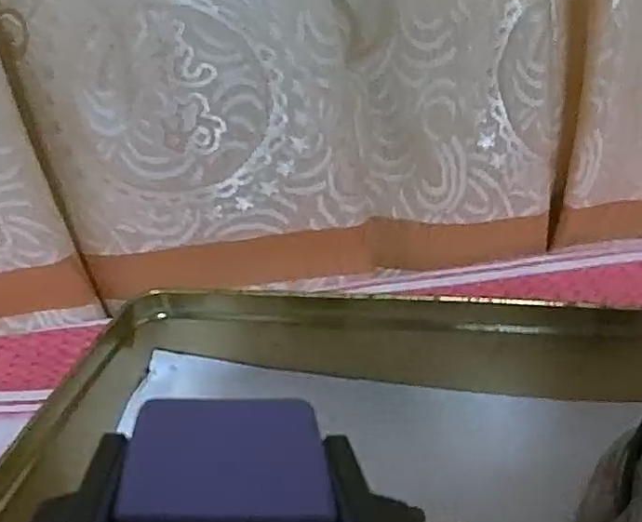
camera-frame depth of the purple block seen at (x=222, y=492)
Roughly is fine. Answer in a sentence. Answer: Looking through the camera, the purple block seen at (x=222, y=492) is about 94 millimetres away.
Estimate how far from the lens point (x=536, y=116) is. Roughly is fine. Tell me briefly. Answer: The camera is separated from point (x=536, y=116) by 286 millimetres.
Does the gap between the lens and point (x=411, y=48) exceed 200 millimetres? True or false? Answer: True
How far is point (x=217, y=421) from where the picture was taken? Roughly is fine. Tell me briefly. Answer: Point (x=217, y=421) is at a depth of 110 millimetres.
